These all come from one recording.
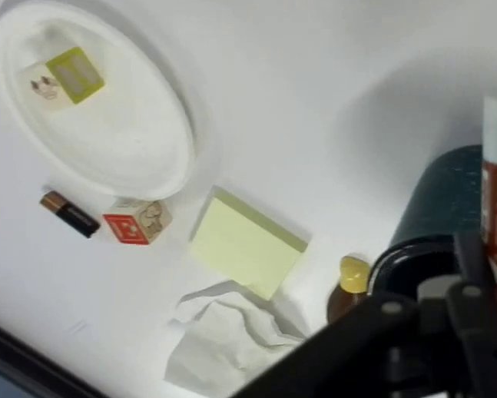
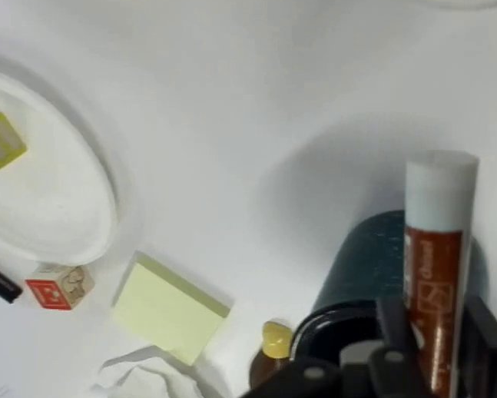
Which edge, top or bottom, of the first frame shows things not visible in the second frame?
bottom
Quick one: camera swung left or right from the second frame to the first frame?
left
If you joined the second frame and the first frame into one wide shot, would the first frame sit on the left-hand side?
yes
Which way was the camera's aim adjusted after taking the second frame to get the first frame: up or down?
down
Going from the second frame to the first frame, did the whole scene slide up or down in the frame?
up
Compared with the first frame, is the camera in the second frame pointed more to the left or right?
right
